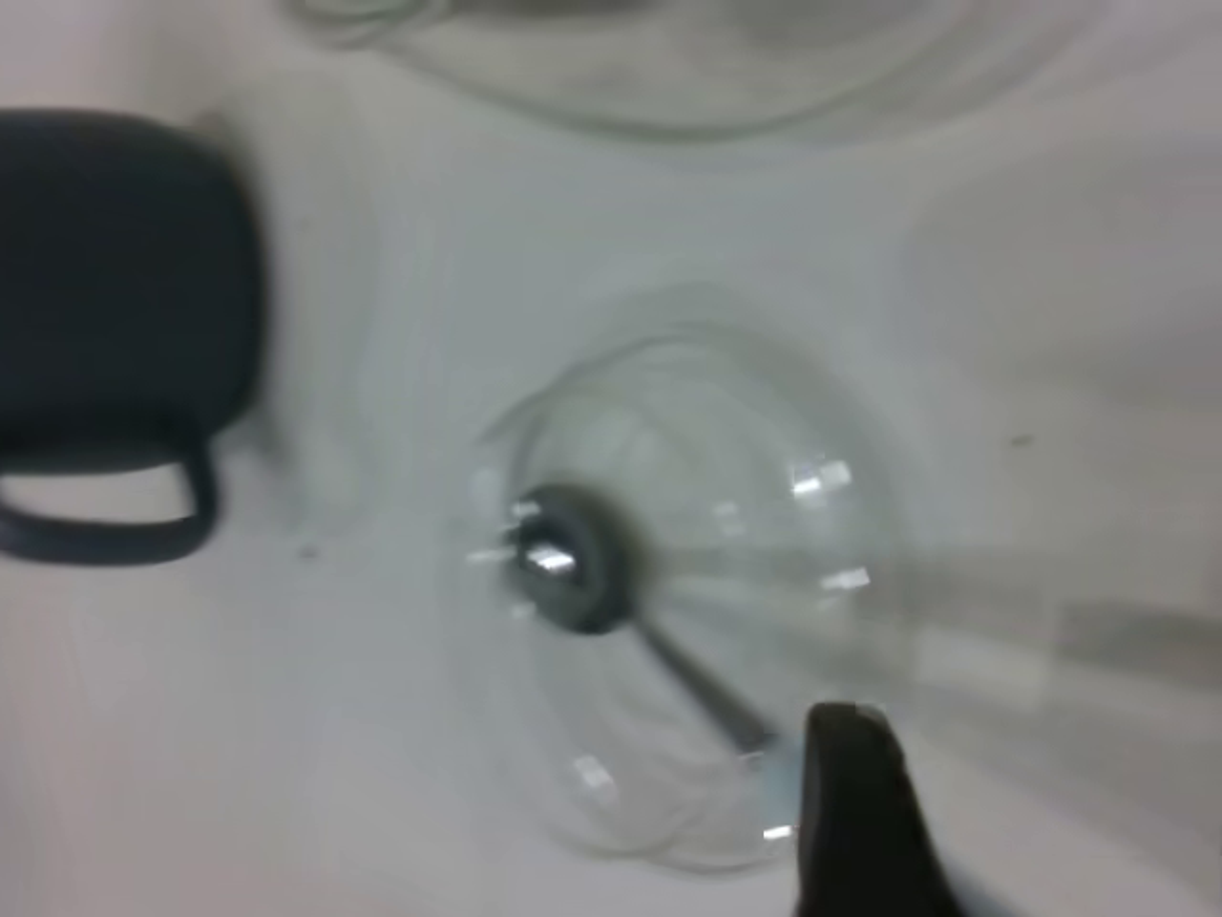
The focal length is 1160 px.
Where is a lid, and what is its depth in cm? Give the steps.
Pixel: (697, 428)
Opposite edges: (656, 860), (711, 326)
Size in the image = sqrt((711 - 656)**2 + (860 - 326)**2) = 537 px
Real size ~ 9.5 cm
Depth = focal length * real size / size in the image = 1160 * 9.5 / 537 = 20.5 cm
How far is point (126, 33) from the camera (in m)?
0.349
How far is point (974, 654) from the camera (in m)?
0.158
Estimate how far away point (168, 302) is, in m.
0.273
